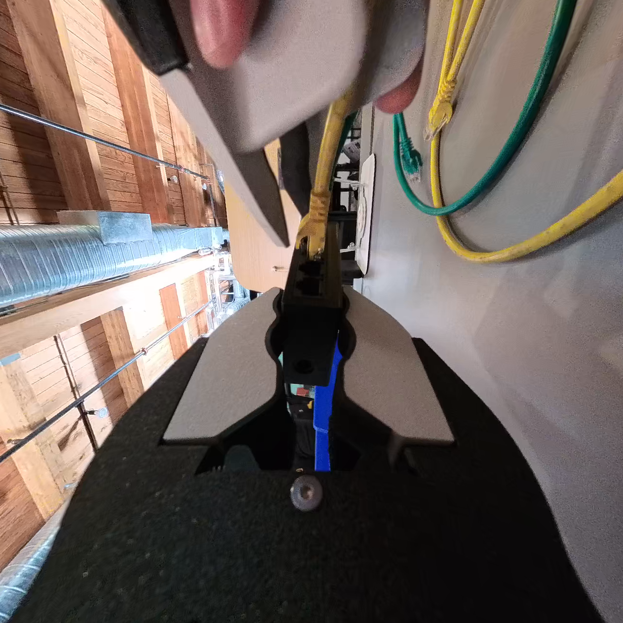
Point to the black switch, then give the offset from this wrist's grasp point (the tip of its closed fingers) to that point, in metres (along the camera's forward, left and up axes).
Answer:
(310,337), offset (-0.035, -0.001, -0.021)

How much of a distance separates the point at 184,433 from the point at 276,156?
538mm

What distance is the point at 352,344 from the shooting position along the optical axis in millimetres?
90

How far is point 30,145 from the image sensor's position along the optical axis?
7.911ft

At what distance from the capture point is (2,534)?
2237 mm

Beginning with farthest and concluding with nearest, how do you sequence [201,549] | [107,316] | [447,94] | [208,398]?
[107,316], [447,94], [208,398], [201,549]

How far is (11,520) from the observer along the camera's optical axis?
230.0 centimetres

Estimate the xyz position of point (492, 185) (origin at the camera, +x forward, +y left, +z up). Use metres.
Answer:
(0.148, -0.102, 0.071)

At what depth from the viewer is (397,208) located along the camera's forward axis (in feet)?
1.090

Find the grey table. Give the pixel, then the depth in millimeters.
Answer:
(489, 371), 149 millimeters

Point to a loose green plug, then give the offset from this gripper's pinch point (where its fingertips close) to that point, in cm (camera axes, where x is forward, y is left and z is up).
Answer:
(411, 162), offset (11.2, -9.9, 13.5)

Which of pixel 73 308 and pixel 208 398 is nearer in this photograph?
pixel 208 398

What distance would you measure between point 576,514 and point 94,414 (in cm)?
396.8

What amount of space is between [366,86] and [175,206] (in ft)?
18.539

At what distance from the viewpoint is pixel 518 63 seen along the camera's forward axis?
129 millimetres

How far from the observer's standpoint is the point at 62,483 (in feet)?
8.057

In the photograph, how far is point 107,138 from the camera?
327.4cm

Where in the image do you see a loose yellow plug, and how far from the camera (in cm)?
(438, 114), 19.3 cm

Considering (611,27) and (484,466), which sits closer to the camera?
(484,466)

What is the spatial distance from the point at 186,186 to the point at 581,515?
19.484ft

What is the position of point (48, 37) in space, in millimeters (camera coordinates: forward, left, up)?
(2308, 2319, 2422)
